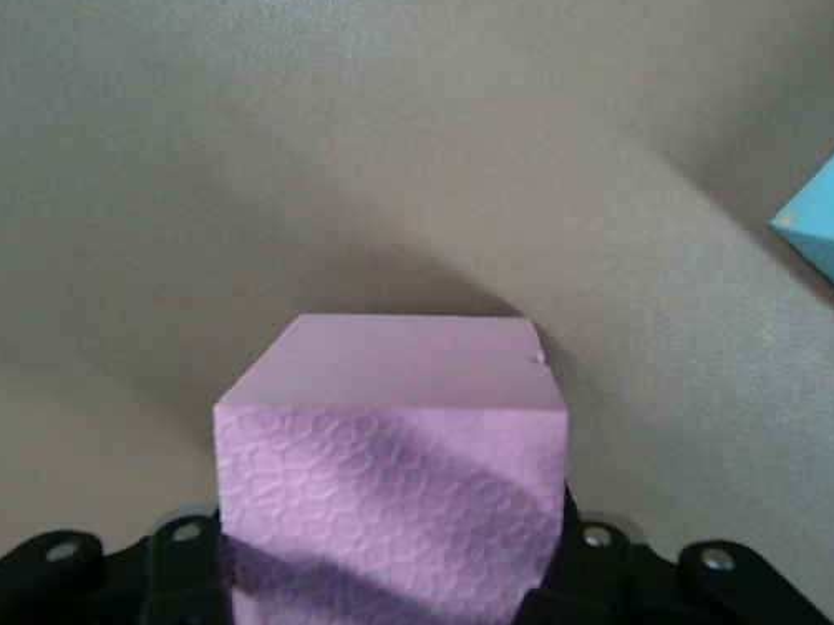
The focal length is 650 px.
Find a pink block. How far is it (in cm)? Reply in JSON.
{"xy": [390, 446], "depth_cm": 10.7}
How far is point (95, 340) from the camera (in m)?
0.178
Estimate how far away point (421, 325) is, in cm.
16.2
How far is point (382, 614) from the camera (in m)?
0.112
